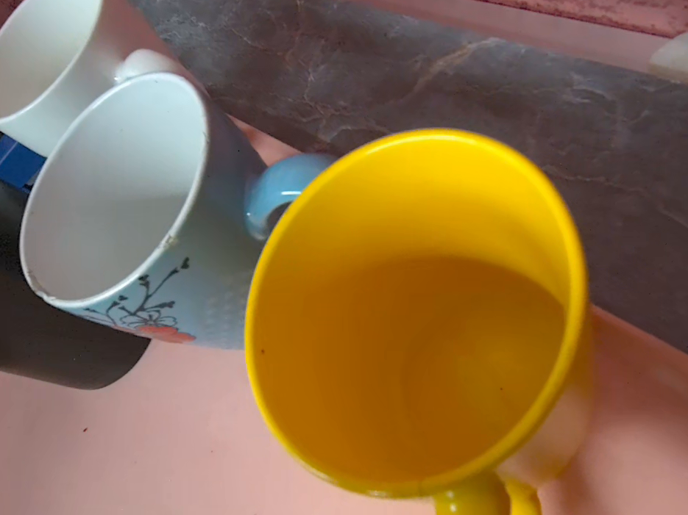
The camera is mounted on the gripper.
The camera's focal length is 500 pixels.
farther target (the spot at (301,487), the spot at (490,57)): spot at (490,57)
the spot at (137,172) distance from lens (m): 0.21
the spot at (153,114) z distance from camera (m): 0.19
